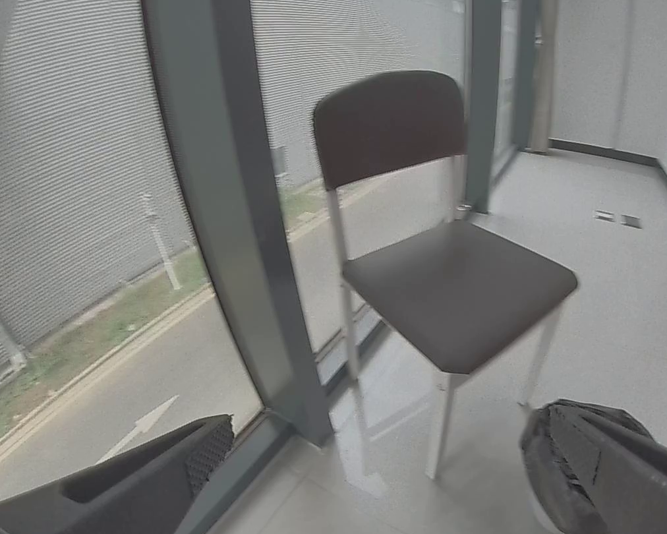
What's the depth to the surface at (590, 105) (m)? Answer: 2.294 m
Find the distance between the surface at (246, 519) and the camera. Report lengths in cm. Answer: 67.3 cm
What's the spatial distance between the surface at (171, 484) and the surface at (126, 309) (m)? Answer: 0.536 m
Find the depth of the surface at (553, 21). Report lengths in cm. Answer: 195.2 cm
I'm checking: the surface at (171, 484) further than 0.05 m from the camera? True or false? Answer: true
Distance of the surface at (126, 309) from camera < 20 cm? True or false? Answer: false
